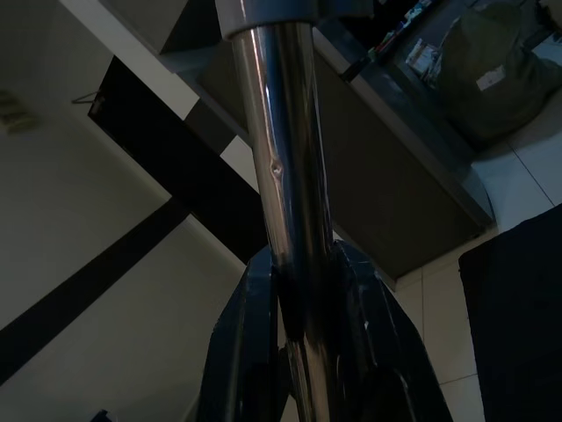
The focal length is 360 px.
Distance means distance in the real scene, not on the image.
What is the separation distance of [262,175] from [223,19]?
0.118 feet

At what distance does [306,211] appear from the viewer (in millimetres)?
86

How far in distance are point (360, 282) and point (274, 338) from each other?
0.88 inches

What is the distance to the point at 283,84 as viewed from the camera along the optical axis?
79 mm

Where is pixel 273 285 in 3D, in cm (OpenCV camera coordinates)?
(-0.3, 1.8, 8.3)

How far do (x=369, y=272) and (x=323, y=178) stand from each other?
0.026 meters

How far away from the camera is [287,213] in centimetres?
8.7

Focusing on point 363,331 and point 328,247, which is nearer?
point 363,331

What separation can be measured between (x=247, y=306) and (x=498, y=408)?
1.045 metres

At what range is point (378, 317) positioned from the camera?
0.070 meters

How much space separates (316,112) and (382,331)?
0.051 meters

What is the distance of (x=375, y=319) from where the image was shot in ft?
0.227

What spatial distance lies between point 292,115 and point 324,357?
0.208ft

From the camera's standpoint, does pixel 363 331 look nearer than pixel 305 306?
Yes

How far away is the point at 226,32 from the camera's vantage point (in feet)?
0.264

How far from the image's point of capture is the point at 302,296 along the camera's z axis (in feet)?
0.299

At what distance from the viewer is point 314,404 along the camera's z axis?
3.96 inches

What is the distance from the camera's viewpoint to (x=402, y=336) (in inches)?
2.64

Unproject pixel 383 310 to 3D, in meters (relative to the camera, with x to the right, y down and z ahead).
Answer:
(0.019, 0.020, 0.071)

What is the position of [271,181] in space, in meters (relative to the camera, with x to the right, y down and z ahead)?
(-0.004, -0.007, 0.086)
